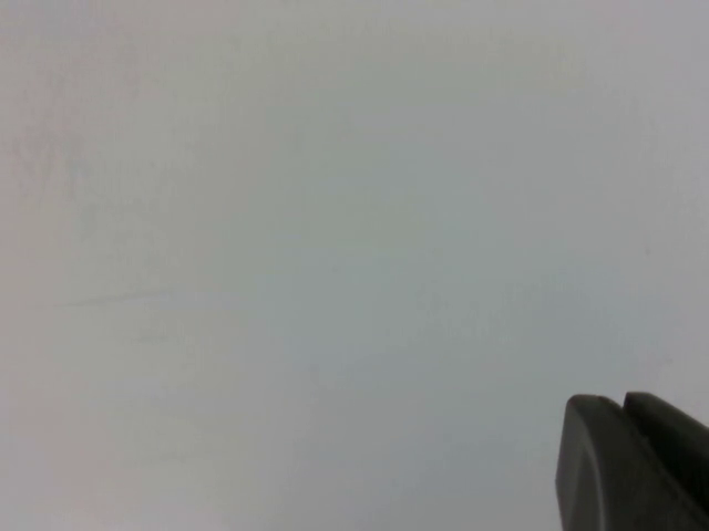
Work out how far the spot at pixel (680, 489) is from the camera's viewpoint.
I'd say 8 centimeters.
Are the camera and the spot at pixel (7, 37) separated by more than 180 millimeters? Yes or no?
Yes.
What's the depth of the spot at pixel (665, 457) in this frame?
It's about 10 centimeters away.
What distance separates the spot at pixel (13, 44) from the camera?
Roughly 37 centimeters from the viewpoint.
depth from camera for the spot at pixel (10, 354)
Approximately 38 centimeters.
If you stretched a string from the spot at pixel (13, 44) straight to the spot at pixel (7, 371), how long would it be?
My estimate is 18 centimeters.
